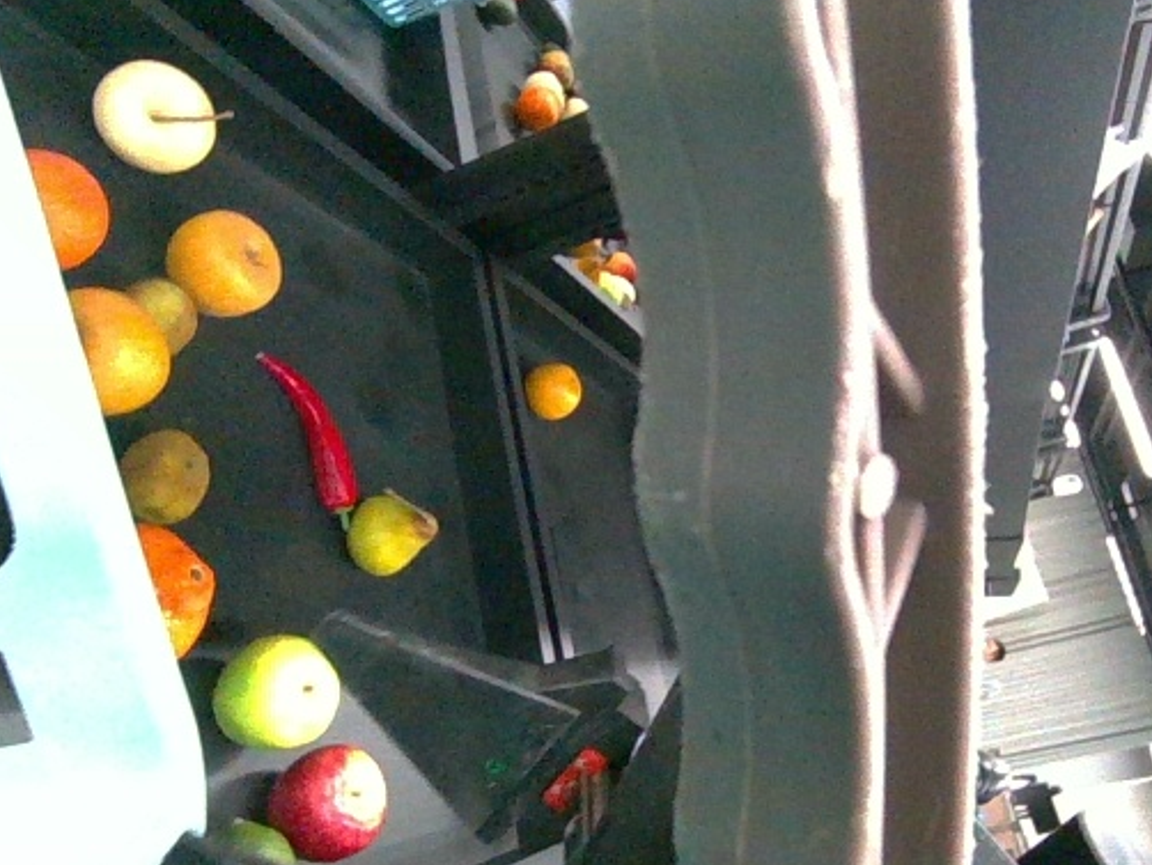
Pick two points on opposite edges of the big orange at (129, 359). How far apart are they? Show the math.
Actual size: about 7.4 cm
Edge pixels: (108, 289), (142, 403)
Size in pixels = sqrt((142 - 108)^2 + (403 - 289)^2) = 119 px
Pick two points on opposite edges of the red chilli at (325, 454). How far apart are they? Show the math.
Actual size: about 12.6 cm
Edge pixels: (284, 362), (349, 509)
Size in pixels = sqrt((349 - 284)^2 + (509 - 362)^2) = 161 px
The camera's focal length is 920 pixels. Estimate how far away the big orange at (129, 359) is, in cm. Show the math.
Distance from the camera = focal length * actual size / size in pixels = 920 * 7.4 / 119 = 57.2 cm
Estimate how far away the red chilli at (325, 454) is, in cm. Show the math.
Distance from the camera = focal length * actual size / size in pixels = 920 * 12.6 / 161 = 72.0 cm
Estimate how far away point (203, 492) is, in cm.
59.1
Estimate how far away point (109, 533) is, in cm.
19.5
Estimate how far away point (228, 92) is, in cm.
75.1
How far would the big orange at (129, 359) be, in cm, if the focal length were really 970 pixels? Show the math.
Distance from the camera = focal length * actual size / size in pixels = 970 * 7.4 / 119 = 60.3 cm
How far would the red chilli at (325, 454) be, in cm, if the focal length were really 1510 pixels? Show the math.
Distance from the camera = focal length * actual size / size in pixels = 1510 * 12.6 / 161 = 118.2 cm
